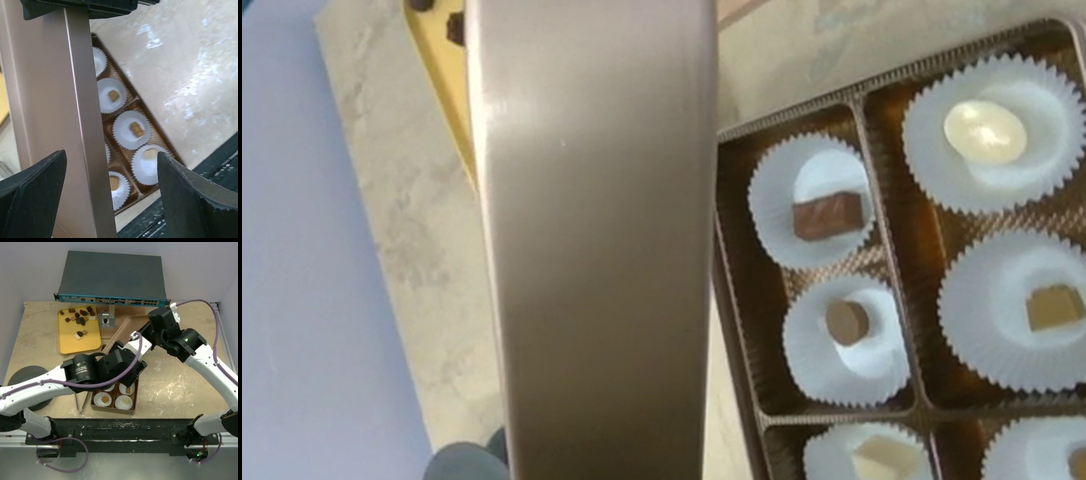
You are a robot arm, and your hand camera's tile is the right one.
Operator: How far are the lid at pixel (586, 195) and point (1069, 46) from each other, in cm?
Robot: 32.3 centimetres or so.
Operator: How far does the lid at pixel (586, 195) lie from the point of view of this shot, in cm?
Robot: About 5.9 centimetres.
Operator: please estimate depth for point (1069, 46)
(in cm)
Robot: Roughly 32.1 centimetres from the viewpoint.
Operator: Which of these two is further from the camera: point (961, 258), point (723, 204)?
Robot: Probably point (723, 204).
